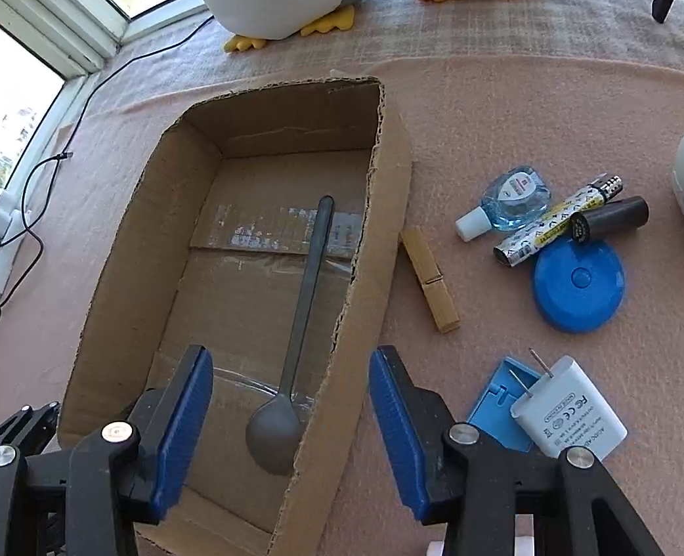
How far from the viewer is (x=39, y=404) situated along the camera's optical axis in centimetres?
30.8

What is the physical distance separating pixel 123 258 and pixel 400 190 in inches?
7.18

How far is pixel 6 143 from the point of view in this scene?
0.46 m

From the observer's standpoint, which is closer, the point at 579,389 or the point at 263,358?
the point at 579,389

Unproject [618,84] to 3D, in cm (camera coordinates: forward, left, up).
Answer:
(20.5, -19.4, 12.4)

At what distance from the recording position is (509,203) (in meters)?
0.20

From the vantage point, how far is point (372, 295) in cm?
18.8

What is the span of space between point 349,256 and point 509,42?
20.8 centimetres

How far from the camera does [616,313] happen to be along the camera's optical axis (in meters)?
0.17

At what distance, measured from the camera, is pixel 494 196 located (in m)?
0.20

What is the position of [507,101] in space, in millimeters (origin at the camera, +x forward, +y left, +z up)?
(234, -113, 113)

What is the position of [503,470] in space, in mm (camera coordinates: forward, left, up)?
(69, -33, -38)

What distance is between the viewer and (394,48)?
29.1 centimetres

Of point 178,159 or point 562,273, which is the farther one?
point 178,159

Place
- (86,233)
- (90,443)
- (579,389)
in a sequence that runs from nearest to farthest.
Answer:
(90,443), (579,389), (86,233)

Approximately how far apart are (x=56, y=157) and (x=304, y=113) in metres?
0.43

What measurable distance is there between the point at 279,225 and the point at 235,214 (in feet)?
0.13

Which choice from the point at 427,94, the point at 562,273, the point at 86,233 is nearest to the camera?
the point at 562,273

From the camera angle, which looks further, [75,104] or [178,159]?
[75,104]

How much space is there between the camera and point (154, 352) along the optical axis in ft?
0.87

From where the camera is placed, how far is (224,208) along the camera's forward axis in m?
0.28

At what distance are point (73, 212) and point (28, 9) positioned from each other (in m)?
0.39

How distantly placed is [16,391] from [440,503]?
46.9cm
